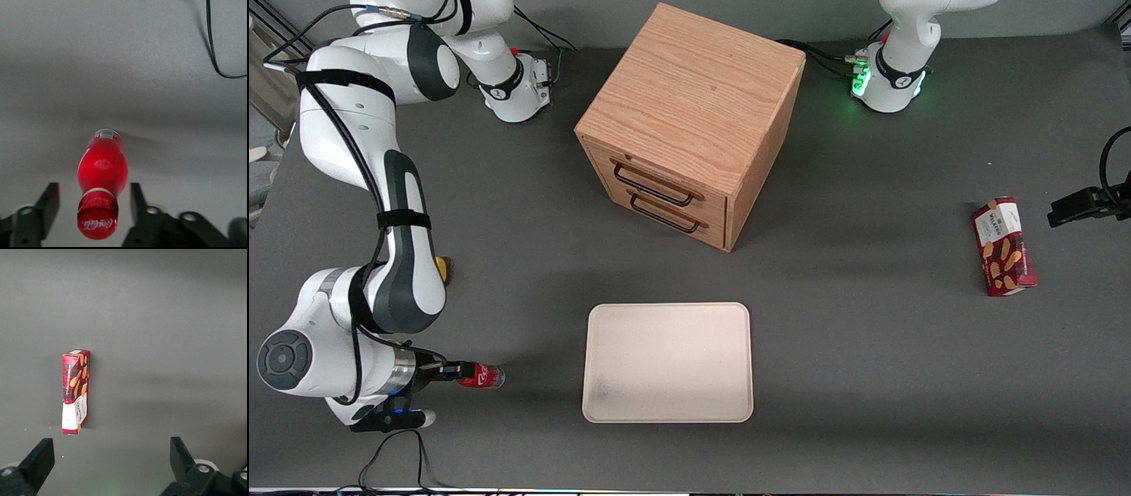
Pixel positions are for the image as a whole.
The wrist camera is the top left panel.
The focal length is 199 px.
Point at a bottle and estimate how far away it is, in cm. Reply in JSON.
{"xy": [102, 173], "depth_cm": 16.1}
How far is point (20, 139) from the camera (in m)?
0.31
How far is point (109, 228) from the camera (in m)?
0.12
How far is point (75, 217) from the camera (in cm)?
32.8
